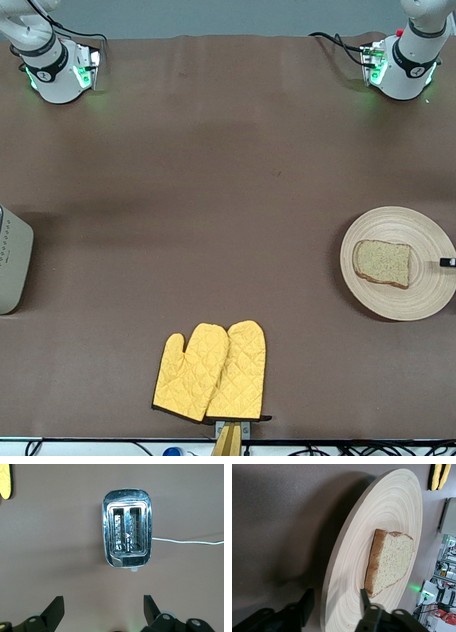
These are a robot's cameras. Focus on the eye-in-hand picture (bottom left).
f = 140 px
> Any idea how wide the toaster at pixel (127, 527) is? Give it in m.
The span of the toaster at pixel (127, 527) from edge to edge is 0.156m.
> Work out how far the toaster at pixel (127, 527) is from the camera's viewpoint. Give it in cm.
The camera sees the toaster at pixel (127, 527) at a depth of 42.4cm.
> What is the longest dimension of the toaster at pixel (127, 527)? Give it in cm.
Measured end to end, the toaster at pixel (127, 527) is approximately 24.7cm.
